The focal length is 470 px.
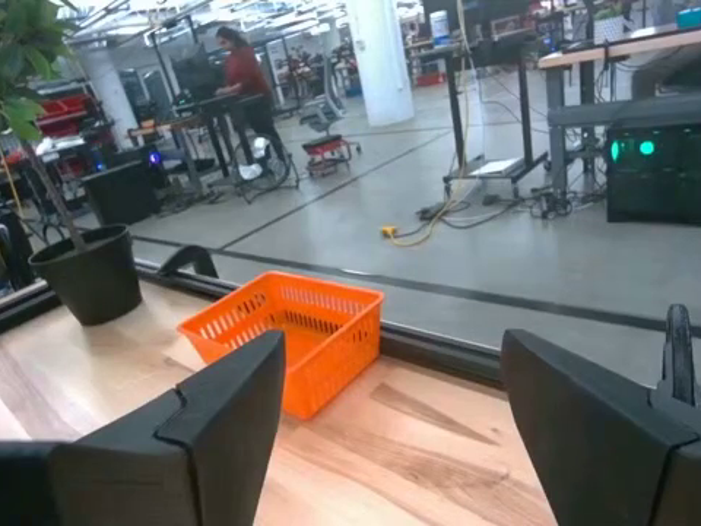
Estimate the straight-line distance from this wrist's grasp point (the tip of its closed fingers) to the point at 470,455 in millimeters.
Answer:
212

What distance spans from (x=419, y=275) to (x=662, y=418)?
2.34 meters

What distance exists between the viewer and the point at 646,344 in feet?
5.15

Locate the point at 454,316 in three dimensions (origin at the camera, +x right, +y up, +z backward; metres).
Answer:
(0.436, -0.223, -1.988)

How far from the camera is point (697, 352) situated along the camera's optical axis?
1481 mm

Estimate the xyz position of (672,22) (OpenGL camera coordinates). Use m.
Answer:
(1.535, 1.145, -2.255)

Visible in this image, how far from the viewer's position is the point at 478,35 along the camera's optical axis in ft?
9.45

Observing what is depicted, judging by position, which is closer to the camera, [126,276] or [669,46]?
[126,276]

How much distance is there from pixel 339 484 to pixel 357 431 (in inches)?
1.69

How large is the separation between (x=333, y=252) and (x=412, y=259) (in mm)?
555

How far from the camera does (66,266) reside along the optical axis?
1.787ft

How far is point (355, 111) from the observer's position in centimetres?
544.7

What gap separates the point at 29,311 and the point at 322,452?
1.831 ft

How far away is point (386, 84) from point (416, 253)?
2953 millimetres

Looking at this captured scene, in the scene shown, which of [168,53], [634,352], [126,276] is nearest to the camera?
[126,276]

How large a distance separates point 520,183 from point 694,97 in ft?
3.71

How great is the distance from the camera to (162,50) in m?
4.38

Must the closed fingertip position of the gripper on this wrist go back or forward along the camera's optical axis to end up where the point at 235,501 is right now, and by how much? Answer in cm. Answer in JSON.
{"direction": "back", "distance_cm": 3.5}

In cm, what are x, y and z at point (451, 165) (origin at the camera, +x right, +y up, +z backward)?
(80.6, 77.1, -378.6)

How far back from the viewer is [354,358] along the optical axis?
0.37m

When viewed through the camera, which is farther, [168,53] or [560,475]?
[168,53]

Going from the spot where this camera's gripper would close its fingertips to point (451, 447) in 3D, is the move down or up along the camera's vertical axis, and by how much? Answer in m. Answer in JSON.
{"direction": "down", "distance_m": 0.096}

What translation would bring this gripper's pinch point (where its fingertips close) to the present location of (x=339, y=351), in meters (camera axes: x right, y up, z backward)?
(-0.018, -0.045, -0.237)

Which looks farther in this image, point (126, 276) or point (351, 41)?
point (351, 41)

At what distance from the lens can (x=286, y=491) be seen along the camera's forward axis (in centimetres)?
29.3

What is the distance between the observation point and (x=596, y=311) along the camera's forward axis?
179.1cm

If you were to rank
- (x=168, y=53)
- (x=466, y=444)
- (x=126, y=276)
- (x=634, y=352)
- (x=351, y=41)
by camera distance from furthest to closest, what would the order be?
(x=351, y=41)
(x=168, y=53)
(x=634, y=352)
(x=126, y=276)
(x=466, y=444)
